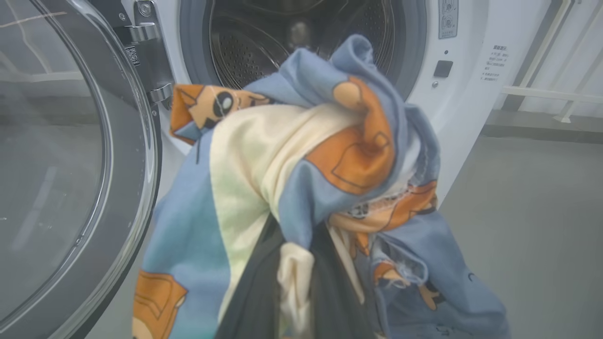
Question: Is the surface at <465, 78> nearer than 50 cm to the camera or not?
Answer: yes

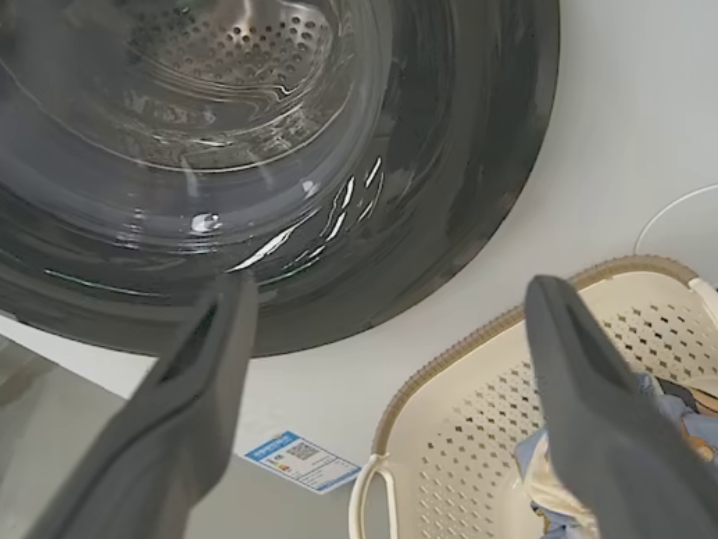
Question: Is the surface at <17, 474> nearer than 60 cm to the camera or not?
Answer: no

